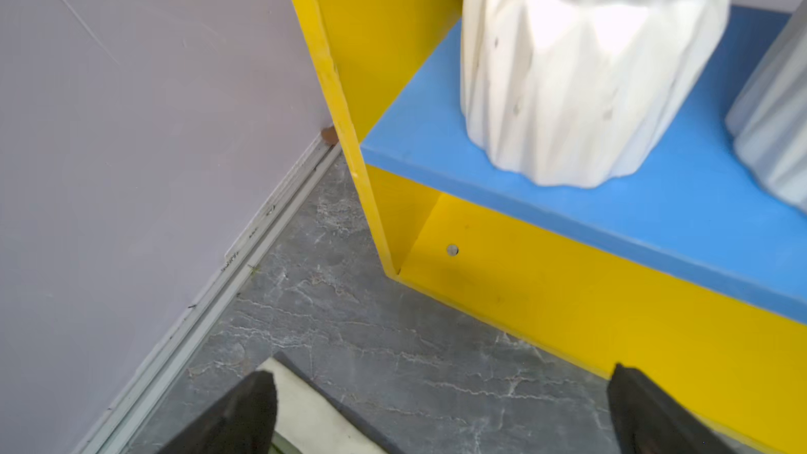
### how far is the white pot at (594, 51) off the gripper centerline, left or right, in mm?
About 47 mm right, I think.

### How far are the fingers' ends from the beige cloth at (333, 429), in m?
About 0.159 m.

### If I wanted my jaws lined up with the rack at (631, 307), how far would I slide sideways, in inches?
It comes to 5.5 in right.

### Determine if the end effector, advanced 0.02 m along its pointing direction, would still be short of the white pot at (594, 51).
yes

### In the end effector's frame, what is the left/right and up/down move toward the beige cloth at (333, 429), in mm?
It's 63 mm left and 130 mm down in the gripper's frame.

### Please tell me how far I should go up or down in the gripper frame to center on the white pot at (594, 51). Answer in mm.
The gripper's vertical error to the white pot at (594, 51), expressed in its own frame, is 77 mm up.

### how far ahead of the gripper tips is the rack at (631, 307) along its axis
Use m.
Around 0.123 m to go.

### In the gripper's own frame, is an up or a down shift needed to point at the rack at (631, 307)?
In the tool frame, the vertical direction toward the rack at (631, 307) is down.

